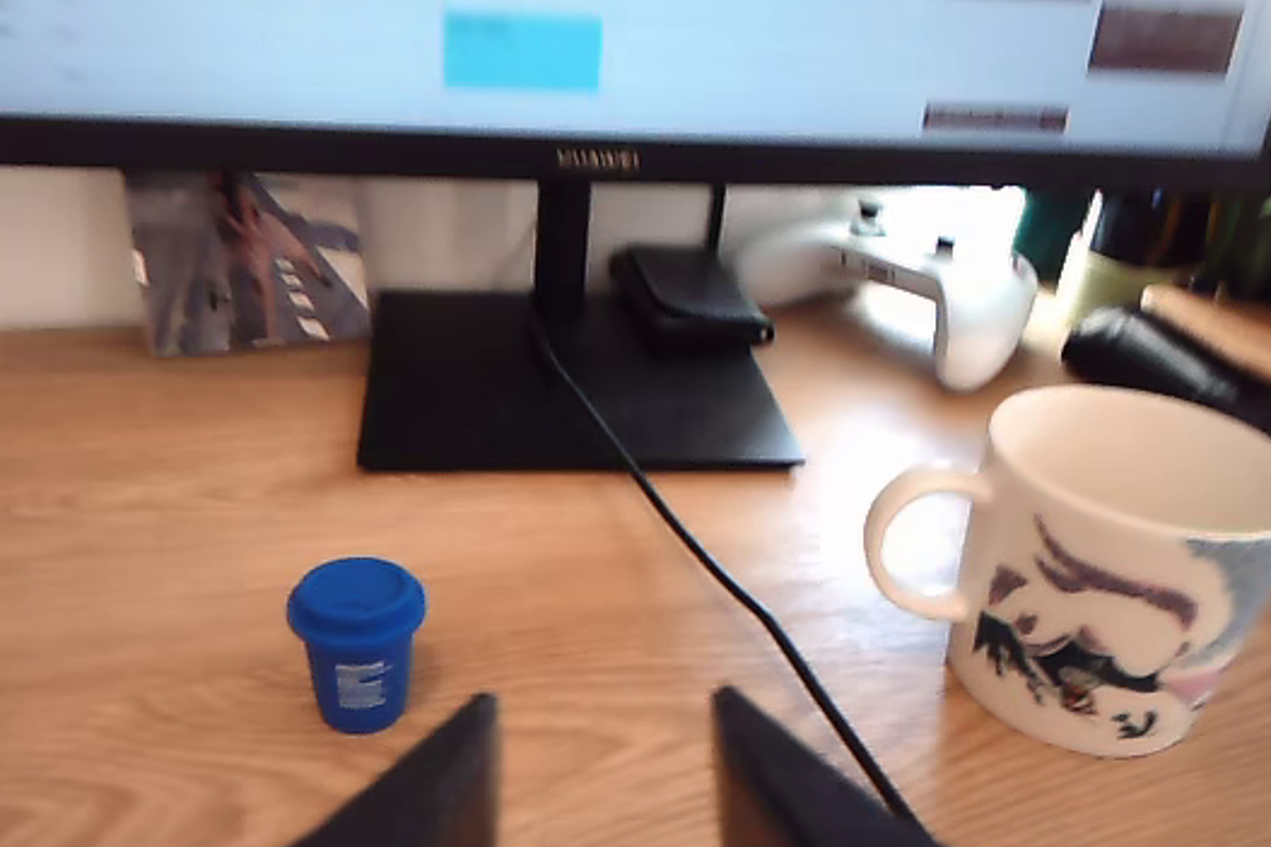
Am I right that the blue coffee capsule is wider than 5 cm?
1. No
2. Yes
1
How much length does the blue coffee capsule have?
1. 2.4 cm
2. 0.6 cm
3. 4.7 cm
4. 1.2 cm
3
What's the depth of the wooden desk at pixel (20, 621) in this frame?
1. 33.2 cm
2. 21.6 cm
1
how far away is the blue coffee capsule from the camera in this shot
1. 27.2 cm
2. 59.8 cm
3. 289.4 cm
4. 131.6 cm
1
